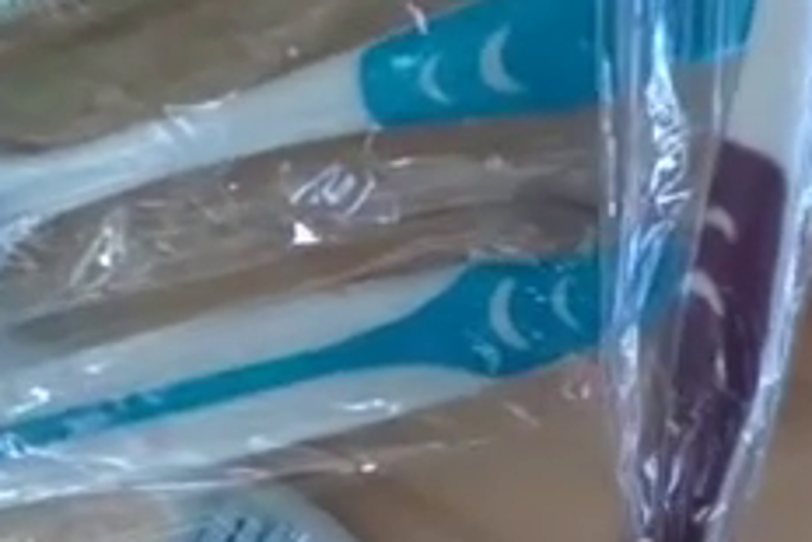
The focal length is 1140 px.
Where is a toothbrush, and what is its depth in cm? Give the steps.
Position in the image: (225, 389)
Edges: (9, 375), (41, 497)
Apparent size = sqrt((41 - 9)^2 + (497 - 375)^2) = 126 px
Actual size: about 1.3 cm
Distance from the camera = focal length * actual size / apparent size = 1140 * 1.3 / 126 = 11.8 cm
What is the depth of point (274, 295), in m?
0.104
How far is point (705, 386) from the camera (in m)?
0.102
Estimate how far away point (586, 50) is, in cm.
9.5
